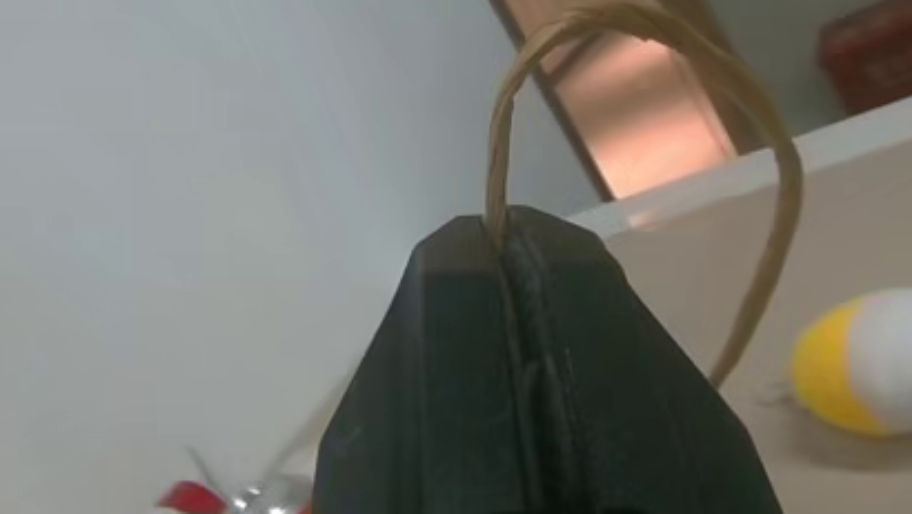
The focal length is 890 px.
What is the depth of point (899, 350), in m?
0.375
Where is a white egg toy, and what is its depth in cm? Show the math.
Location: (899, 361)
Opposite edges: (901, 290), (901, 432)
Size in pixels = 432 − 290 = 142 px
Actual size ≈ 6.2 cm
Distance from the camera = focal length × actual size / size in pixels = 890 × 6.2 / 142 = 38.9 cm
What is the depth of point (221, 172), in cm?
84.0
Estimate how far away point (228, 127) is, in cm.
86.2
